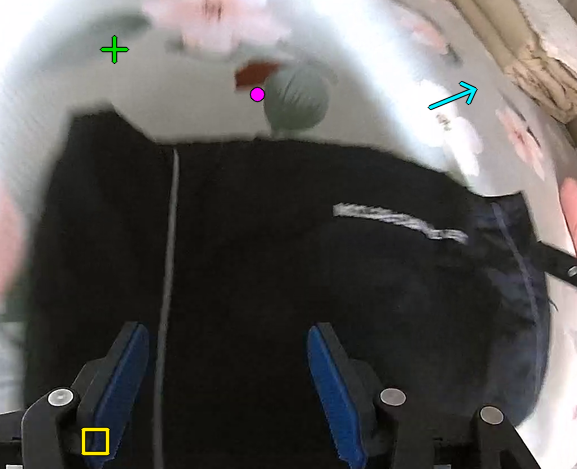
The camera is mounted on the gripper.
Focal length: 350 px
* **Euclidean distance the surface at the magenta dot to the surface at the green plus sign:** 6.8 inches
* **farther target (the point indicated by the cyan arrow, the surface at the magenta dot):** The point indicated by the cyan arrow
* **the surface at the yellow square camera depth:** 2.3 inches
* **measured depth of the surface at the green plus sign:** 12.4 inches
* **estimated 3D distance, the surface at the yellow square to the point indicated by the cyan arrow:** 32.9 inches
